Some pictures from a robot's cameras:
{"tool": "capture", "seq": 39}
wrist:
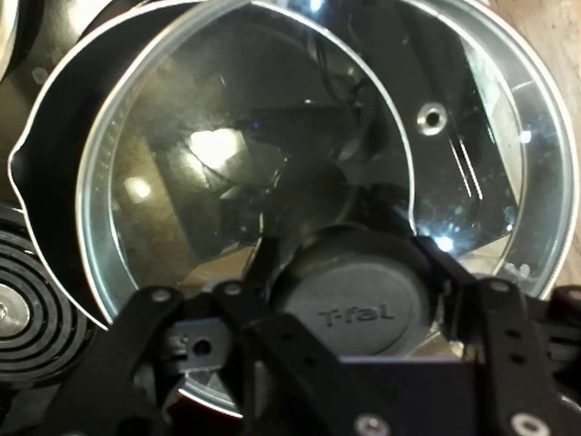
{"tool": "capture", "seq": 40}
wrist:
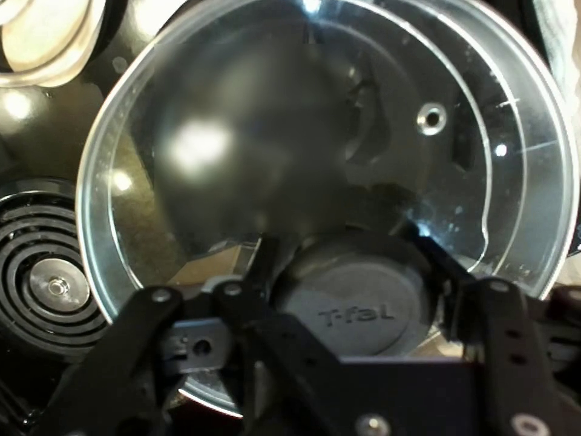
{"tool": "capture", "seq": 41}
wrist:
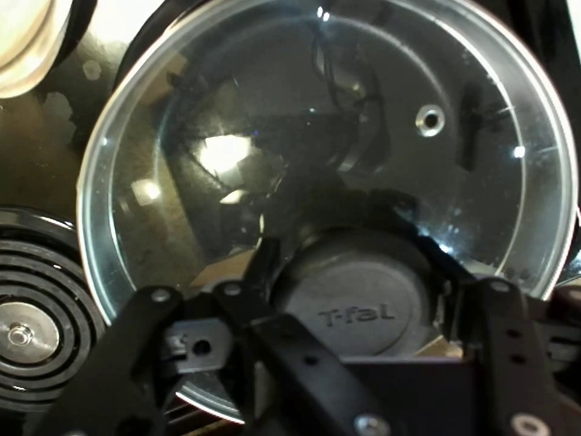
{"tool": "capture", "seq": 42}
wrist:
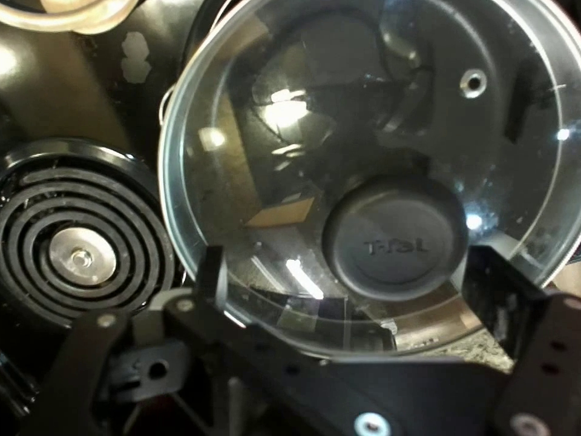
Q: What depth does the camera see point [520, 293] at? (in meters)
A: Depth: 0.132 m.
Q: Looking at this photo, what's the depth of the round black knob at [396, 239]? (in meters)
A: Its depth is about 0.167 m.
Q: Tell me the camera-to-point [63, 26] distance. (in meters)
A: Approximately 0.270 m.
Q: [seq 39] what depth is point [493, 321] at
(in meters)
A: That's 0.106 m.
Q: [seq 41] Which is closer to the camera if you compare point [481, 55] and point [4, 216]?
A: Should be point [481, 55].
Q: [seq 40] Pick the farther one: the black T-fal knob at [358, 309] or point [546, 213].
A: I think point [546, 213].
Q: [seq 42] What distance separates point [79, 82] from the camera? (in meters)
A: Looks like 0.295 m.
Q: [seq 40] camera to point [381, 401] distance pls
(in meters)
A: I'd say 0.075 m.
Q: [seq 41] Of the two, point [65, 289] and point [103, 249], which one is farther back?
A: It would be point [65, 289].
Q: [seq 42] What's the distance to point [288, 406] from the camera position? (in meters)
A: The camera is 0.077 m from point [288, 406].
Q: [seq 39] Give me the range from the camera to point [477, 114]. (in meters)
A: Somewhere near 0.184 m.
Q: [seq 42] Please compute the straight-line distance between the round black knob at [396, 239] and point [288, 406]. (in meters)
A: 0.101 m
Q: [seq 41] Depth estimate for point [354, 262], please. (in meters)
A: That's 0.136 m.
